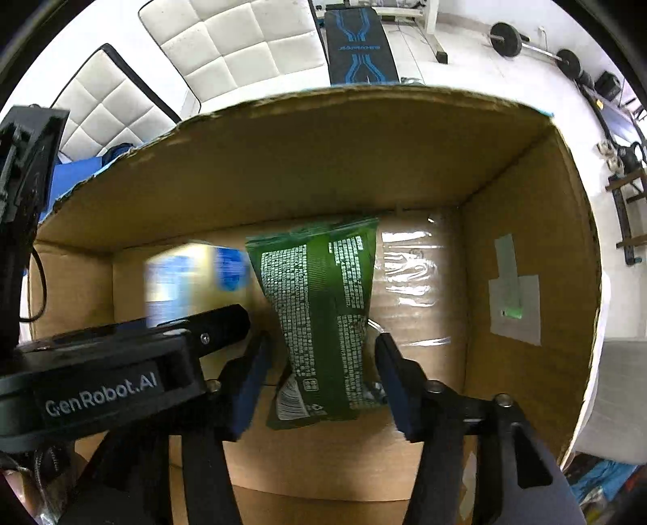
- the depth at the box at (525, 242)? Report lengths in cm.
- 7.7 centimetres
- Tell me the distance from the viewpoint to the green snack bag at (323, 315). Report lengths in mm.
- 113 millimetres
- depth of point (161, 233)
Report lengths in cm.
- 15.8 centimetres
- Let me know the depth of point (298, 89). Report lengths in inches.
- 20.7 inches
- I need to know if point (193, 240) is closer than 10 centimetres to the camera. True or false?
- False
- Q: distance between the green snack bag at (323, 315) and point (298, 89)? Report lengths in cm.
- 65.4 centimetres
